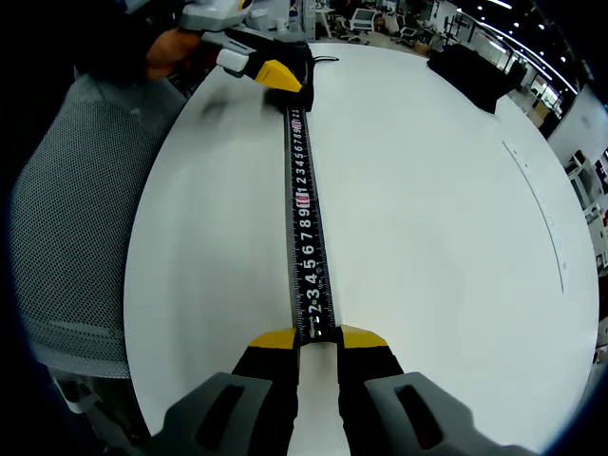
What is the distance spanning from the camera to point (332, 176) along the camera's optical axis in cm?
17.5

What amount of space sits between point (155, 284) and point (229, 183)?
0.118 m

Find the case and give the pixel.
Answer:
[285,60]

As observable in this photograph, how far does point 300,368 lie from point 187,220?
0.507 feet

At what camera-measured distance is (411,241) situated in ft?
0.491

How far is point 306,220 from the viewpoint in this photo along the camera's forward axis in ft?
0.456

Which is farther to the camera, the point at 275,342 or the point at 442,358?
the point at 442,358

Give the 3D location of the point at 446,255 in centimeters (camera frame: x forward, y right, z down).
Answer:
(14.4, 11.6, 1.8)

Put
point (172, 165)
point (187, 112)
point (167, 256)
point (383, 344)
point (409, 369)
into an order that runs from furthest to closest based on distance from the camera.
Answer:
point (187, 112) > point (172, 165) > point (167, 256) > point (409, 369) > point (383, 344)

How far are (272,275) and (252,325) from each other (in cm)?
3.9

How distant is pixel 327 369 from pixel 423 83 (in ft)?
1.609

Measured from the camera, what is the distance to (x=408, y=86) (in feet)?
0.868

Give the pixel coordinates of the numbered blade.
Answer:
(305,218)

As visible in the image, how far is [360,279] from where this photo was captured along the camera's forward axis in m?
0.139

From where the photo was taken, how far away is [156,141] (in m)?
0.218

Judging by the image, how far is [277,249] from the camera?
148 millimetres

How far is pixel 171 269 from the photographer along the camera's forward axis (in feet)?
0.464

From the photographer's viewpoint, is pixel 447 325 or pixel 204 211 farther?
pixel 204 211

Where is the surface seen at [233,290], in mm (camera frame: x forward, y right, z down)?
(136, -58, 42)
